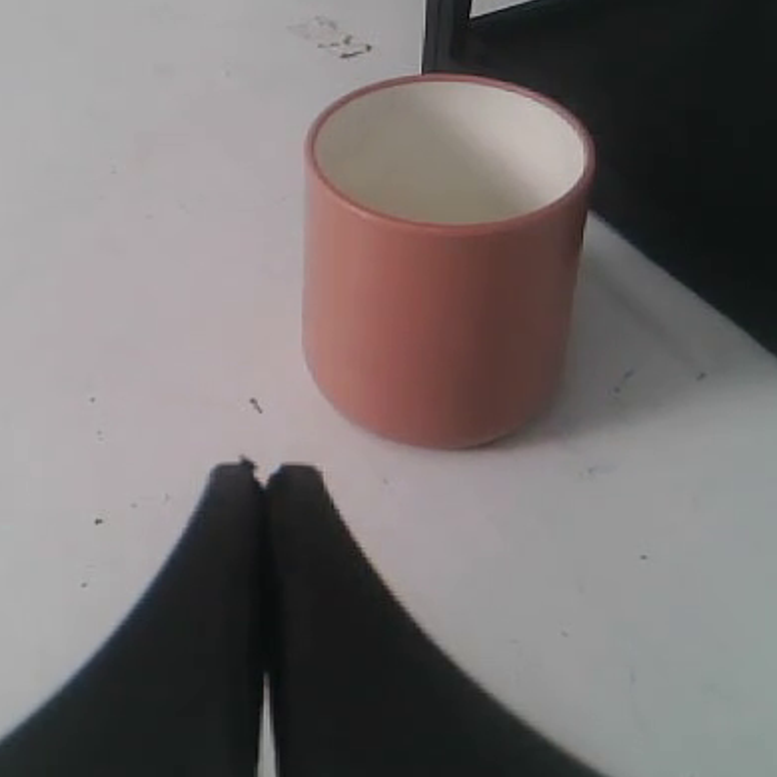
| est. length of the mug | 0.114m |
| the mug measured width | 0.077m |
